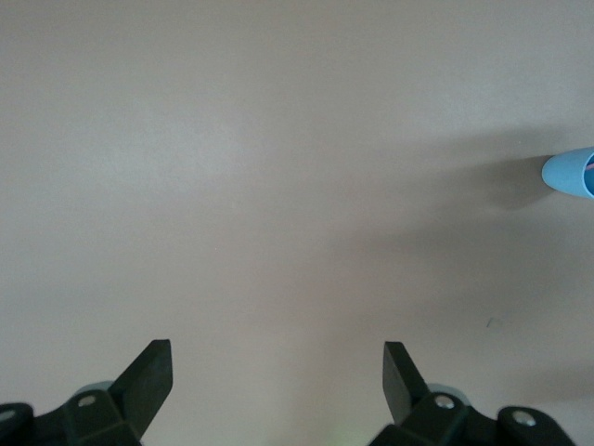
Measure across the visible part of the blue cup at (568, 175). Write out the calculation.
Actual span ≈ 6.3 cm
Edge pixels: (568, 151), (568, 193)
Span in pixels = 193 - 151 = 42 px
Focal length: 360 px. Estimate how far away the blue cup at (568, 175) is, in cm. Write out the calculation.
Depth = focal length · actual span / span in pixels = 360 · 6.3 / 42 = 54.0 cm
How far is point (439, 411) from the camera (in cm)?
10.3
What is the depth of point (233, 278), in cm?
61.9
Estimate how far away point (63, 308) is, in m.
0.628
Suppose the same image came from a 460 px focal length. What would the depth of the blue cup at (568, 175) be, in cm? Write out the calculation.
Depth = focal length · actual span / span in pixels = 460 · 6.3 / 42 = 69.0 cm
